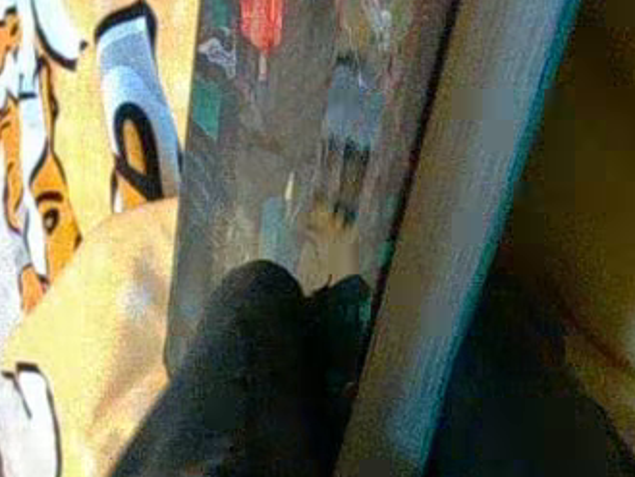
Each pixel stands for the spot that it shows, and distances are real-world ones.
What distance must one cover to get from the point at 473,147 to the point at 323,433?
27 millimetres

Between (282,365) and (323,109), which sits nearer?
(282,365)

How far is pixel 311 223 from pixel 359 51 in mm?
24

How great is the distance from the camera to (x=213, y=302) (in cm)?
8.8

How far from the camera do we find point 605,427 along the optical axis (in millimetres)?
66

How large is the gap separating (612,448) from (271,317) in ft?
0.11

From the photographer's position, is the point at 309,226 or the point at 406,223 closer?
the point at 406,223

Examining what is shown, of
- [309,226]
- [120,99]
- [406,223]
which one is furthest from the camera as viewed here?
[120,99]

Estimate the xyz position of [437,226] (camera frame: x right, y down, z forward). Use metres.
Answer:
(0.010, -0.001, 0.067)

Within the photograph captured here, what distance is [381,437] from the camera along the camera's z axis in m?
0.07

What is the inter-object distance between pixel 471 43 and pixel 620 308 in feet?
0.14

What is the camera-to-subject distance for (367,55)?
0.08 meters

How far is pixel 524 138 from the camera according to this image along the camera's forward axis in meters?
0.07

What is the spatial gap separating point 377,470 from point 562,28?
4.1cm

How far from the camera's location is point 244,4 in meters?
0.15

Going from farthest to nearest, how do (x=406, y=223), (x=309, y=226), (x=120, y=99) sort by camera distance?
1. (x=120, y=99)
2. (x=309, y=226)
3. (x=406, y=223)

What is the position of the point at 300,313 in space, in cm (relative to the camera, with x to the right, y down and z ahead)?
(-0.2, 0.8, 8.1)

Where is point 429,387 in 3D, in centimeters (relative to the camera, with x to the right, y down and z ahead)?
(1.0, 1.3, 6.9)

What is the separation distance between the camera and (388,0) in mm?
78

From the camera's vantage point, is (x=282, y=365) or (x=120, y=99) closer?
(x=282, y=365)

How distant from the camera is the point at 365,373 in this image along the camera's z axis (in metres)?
0.07

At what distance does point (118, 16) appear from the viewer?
255 millimetres

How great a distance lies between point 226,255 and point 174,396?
91 millimetres
